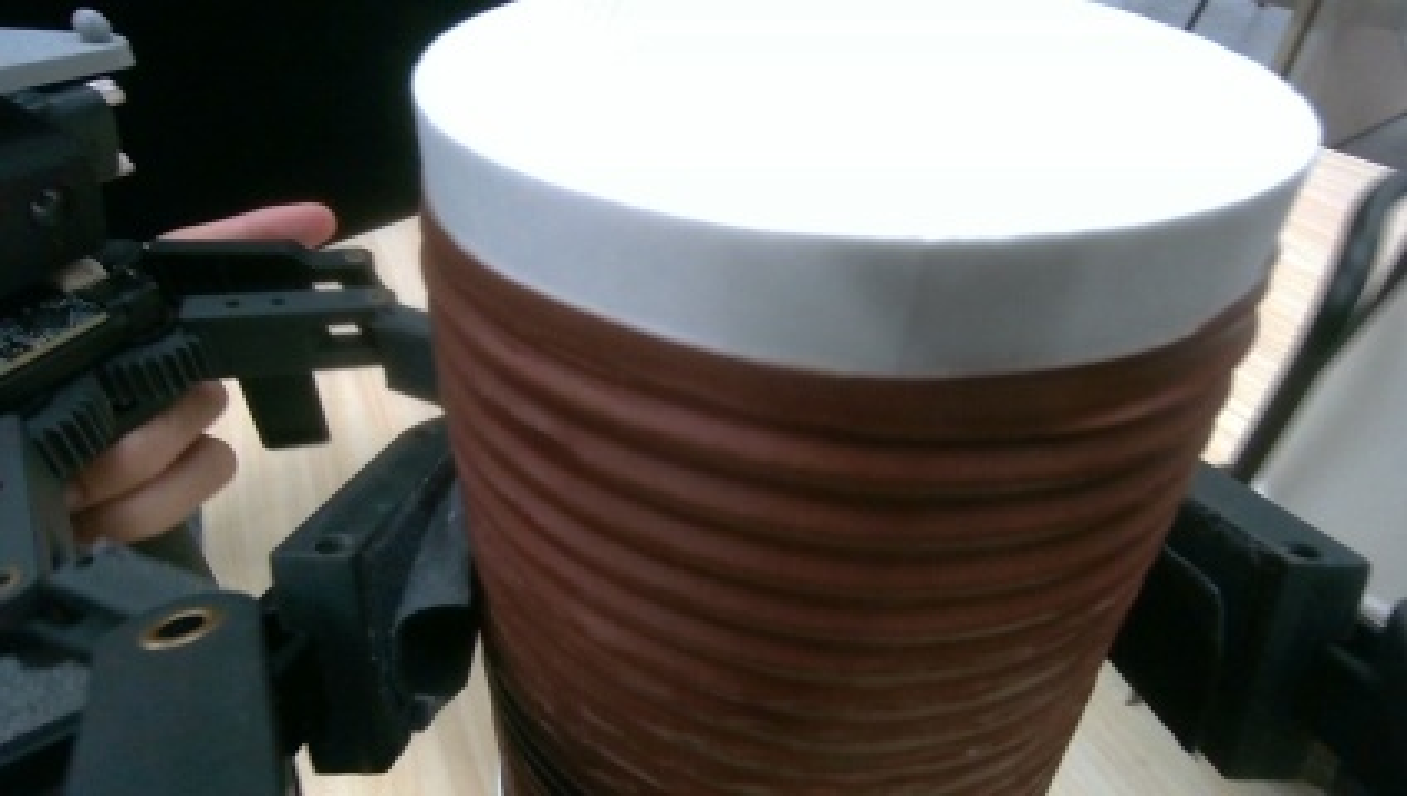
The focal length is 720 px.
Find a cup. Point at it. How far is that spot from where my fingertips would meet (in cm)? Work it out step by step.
Where the fingertips would meet: at (759, 440), depth ≈ 11.2 cm
Cup: at (851, 240), depth ≈ 3.7 cm
Forward = object depth - fingertip depth = 3.7 - 11.2 = -7.5 cm
Right of the fingertips ≈ -0.1 cm
Down from the fingertips ≈ -1.5 cm
Total distance = √(forward² + right² + down²) = √((-7.5)² + (-0.1)² + (-1.5)²) = 7.6 cm
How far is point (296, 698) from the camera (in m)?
0.063
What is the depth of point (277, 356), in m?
0.174
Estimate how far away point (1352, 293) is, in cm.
13.9
